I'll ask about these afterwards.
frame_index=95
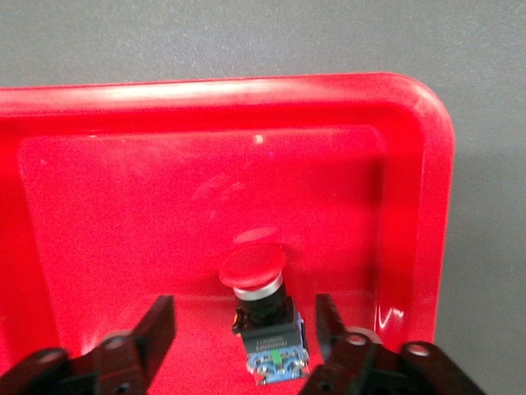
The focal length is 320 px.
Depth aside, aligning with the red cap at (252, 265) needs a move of 3 millimetres right and 25 millimetres up.
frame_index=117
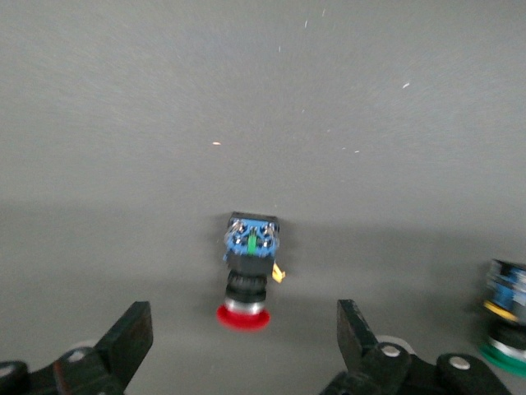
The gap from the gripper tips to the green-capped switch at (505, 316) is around 198 millimetres.
